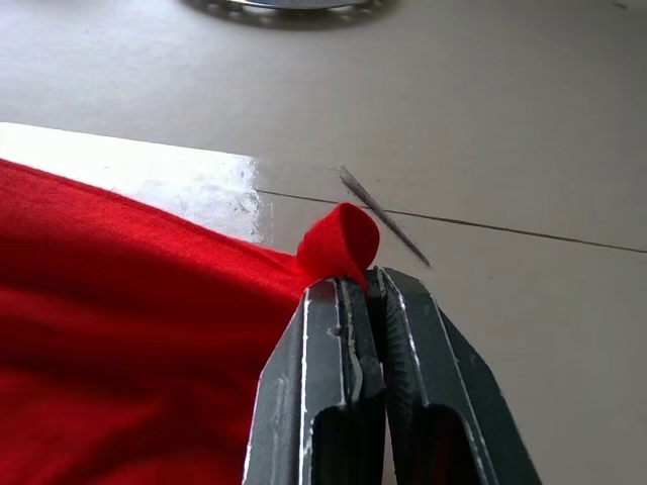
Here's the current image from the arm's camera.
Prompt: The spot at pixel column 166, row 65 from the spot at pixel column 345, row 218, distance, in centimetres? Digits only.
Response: 18.2

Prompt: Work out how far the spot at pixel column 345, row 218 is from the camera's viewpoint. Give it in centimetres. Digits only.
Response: 9.4

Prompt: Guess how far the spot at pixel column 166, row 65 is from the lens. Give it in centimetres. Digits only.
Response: 21.9

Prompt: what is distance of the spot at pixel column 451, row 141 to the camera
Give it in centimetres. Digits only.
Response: 19.7

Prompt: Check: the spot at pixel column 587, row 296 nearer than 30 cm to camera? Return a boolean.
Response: true

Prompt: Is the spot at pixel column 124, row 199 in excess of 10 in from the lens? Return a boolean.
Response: false

